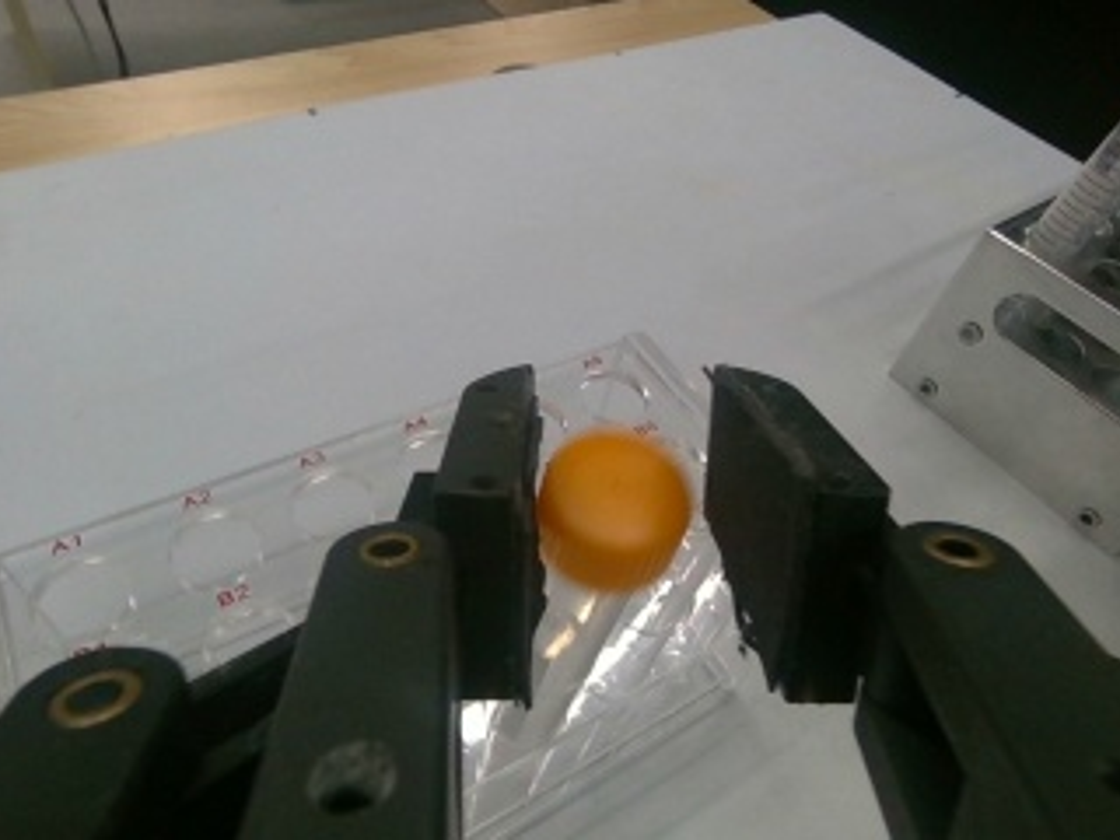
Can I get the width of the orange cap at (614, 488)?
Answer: 1.8 centimeters.
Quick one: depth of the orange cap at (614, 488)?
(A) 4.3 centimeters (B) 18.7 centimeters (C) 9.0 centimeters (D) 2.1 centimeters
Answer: (C)
